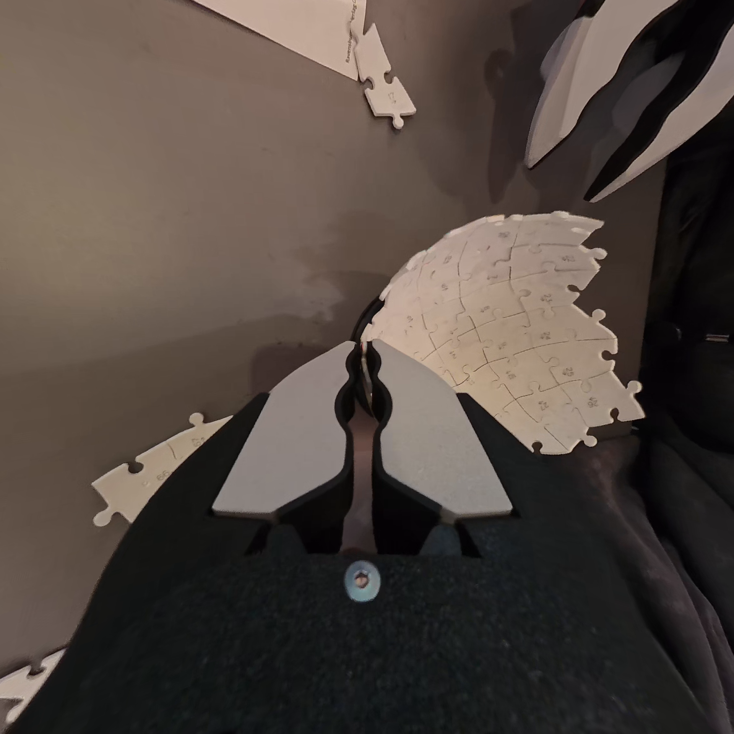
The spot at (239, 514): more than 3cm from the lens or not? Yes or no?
Yes.
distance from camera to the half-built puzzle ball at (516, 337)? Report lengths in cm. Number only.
17.9
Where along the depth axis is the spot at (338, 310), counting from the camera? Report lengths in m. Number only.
0.170
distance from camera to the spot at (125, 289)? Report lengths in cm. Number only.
12.6
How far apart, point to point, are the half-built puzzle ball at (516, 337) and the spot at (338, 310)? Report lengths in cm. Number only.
10.4
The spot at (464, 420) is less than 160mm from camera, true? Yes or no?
Yes.
